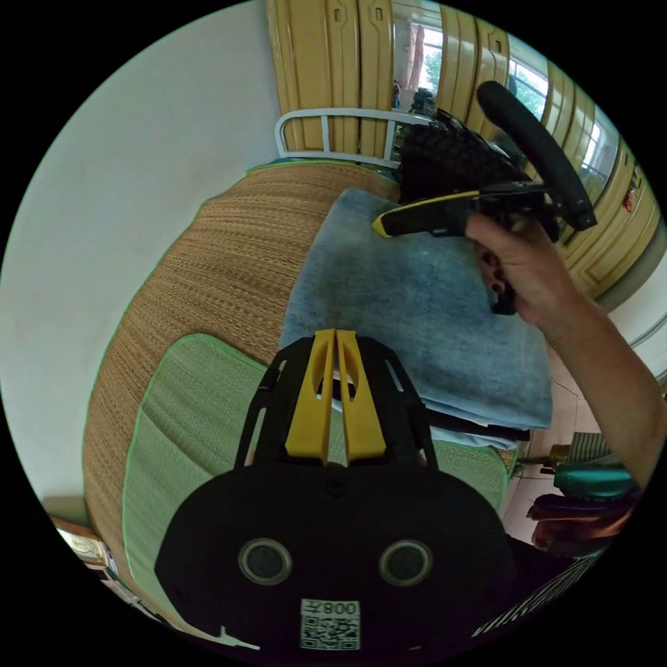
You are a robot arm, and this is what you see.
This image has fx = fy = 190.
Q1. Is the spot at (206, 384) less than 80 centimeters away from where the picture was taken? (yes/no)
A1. yes

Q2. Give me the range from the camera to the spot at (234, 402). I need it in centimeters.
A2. approx. 32.3 centimeters

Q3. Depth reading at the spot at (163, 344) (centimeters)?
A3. approx. 36.4 centimeters

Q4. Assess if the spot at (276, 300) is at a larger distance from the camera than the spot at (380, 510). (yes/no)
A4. yes

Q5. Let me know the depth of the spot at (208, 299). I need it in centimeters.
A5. approx. 39.8 centimeters

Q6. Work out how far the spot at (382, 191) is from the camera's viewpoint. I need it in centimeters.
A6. approx. 46.4 centimeters

